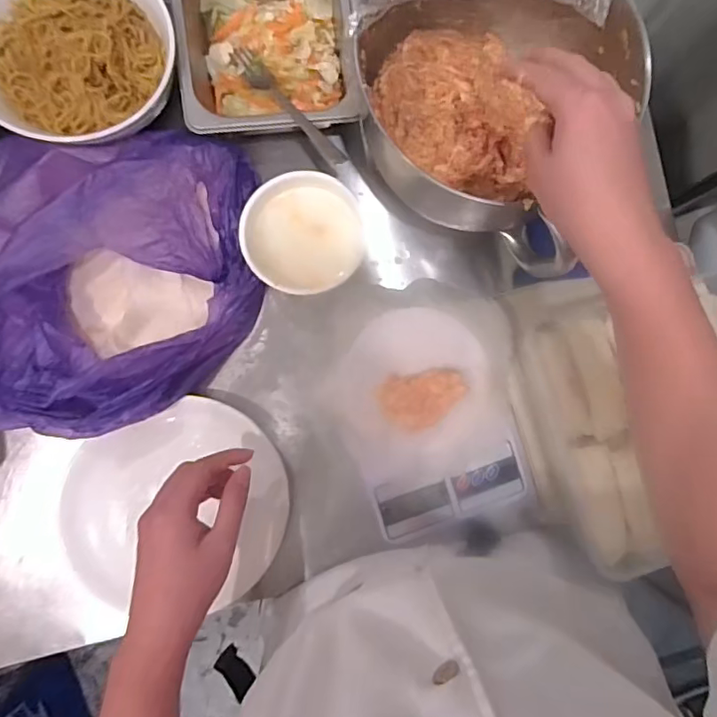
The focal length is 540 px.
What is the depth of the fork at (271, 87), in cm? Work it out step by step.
Endpoints: (235, 50), (339, 167)
Actual span ≈ 14.6 cm
Span in the image = √((339 - 235)² + (167 - 50)²) = 157 px
Depth = focal length · actual span / span in the image = 540 · 14.6 / 157 = 50.2 cm
